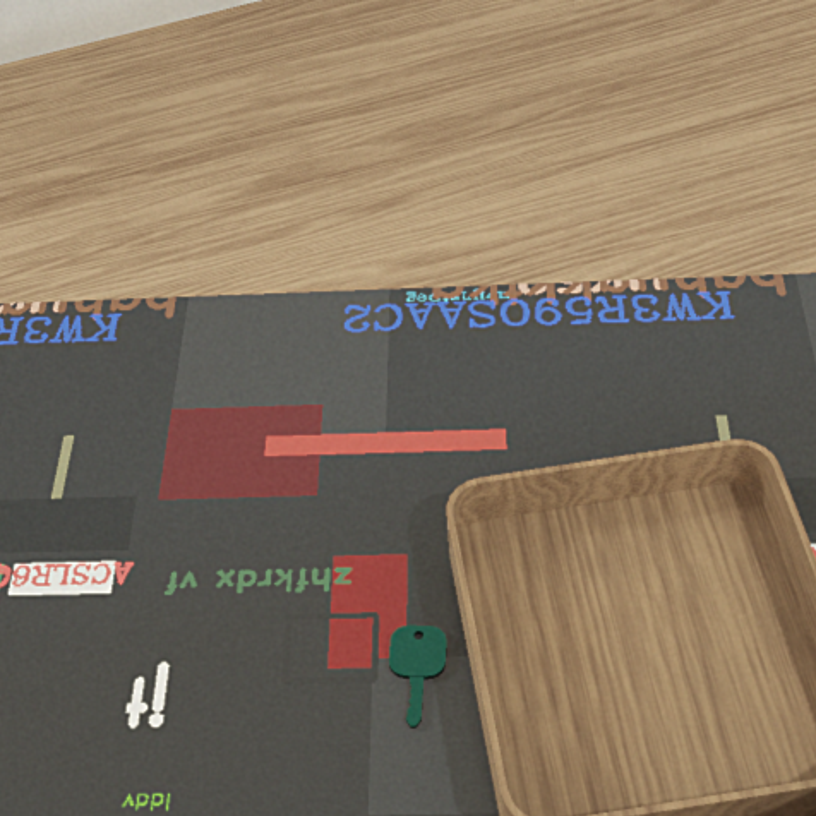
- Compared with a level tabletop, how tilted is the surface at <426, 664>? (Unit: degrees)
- about 0°
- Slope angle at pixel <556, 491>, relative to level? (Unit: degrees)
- about 90°
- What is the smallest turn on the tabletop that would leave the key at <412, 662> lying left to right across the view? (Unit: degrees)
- about 86°
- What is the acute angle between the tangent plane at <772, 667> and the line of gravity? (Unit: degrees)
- about 90°
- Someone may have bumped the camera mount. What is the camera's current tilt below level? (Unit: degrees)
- about 51°
